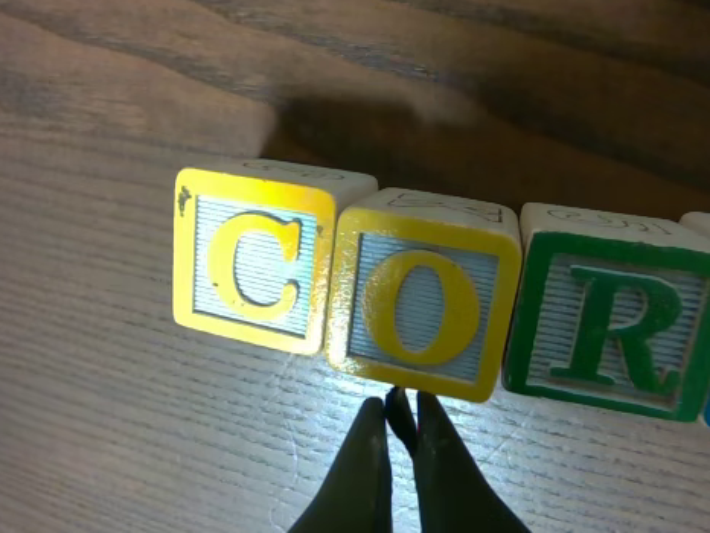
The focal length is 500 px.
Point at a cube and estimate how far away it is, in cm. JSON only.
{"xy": [428, 252], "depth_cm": 7.8}
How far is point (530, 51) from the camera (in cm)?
9.6
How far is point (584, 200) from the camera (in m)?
0.100
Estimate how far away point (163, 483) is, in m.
0.143
